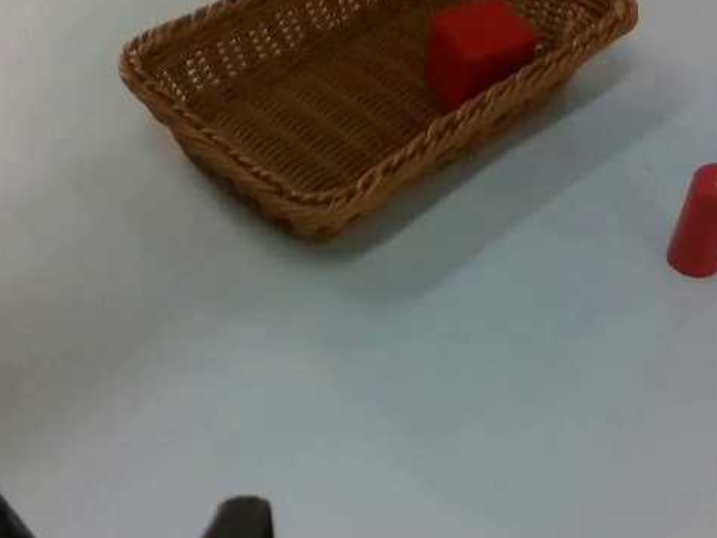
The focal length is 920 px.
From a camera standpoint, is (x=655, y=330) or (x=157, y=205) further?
(x=157, y=205)

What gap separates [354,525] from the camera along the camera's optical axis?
1.367 ft

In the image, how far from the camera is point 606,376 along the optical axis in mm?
480

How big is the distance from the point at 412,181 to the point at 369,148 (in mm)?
50

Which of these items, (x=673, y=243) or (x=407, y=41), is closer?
(x=673, y=243)

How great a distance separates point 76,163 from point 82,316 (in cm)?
13.2

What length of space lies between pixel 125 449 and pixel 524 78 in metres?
0.31

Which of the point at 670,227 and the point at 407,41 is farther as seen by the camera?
the point at 407,41

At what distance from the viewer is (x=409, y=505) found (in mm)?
424

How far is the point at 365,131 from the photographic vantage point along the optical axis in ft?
1.97

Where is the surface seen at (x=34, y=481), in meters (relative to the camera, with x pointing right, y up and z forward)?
(-0.153, -0.100, 0.428)

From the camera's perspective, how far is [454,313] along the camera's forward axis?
0.51 meters

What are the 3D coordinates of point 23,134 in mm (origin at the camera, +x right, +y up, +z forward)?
(-220, 88, 606)

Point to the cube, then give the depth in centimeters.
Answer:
[480, 52], 56.9 centimeters

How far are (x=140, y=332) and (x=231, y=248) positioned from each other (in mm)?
78

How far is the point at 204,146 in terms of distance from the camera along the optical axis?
509 mm

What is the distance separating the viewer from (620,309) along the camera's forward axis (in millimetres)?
512

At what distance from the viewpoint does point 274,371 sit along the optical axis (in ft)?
1.56
